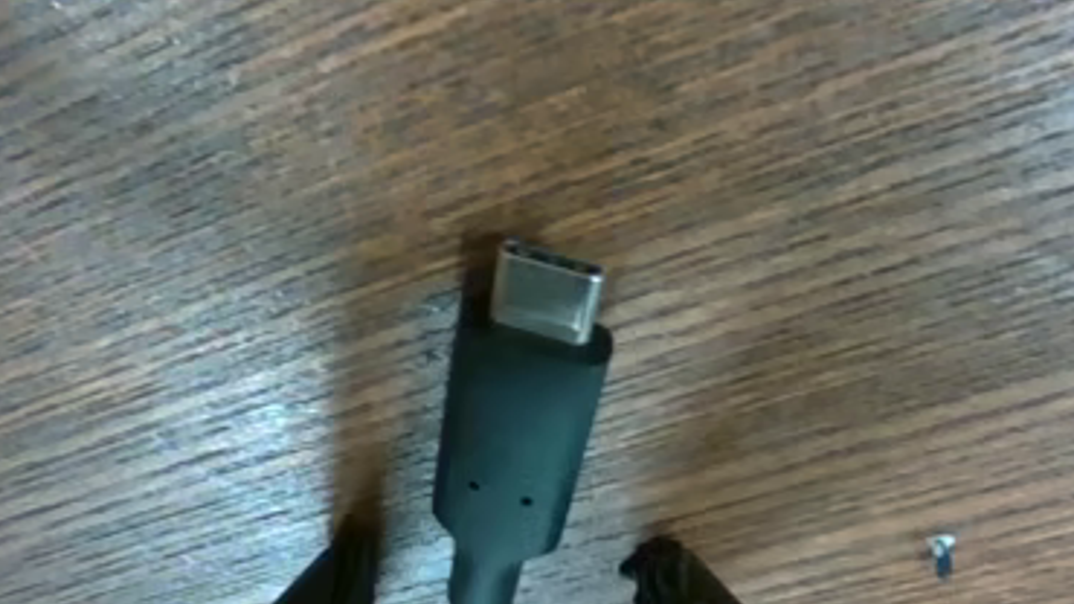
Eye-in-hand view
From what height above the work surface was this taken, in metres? 0.063 m
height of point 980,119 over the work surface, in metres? 0.000 m
